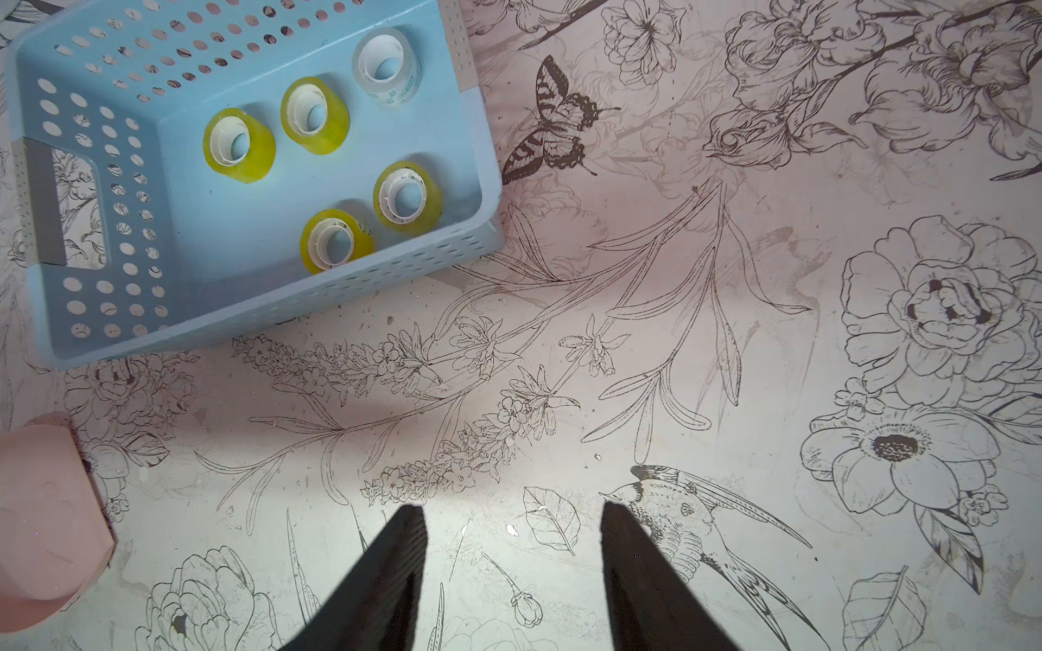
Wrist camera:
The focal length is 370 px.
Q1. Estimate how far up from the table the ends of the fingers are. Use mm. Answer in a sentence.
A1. The tips are 159 mm up.

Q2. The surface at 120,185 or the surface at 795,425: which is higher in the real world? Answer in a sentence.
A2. The surface at 120,185 is higher.

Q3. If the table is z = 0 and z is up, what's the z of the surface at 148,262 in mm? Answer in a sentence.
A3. It's 26 mm up.

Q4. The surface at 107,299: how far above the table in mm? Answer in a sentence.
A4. Its height is 54 mm.

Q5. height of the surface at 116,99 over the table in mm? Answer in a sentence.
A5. Its height is 35 mm.

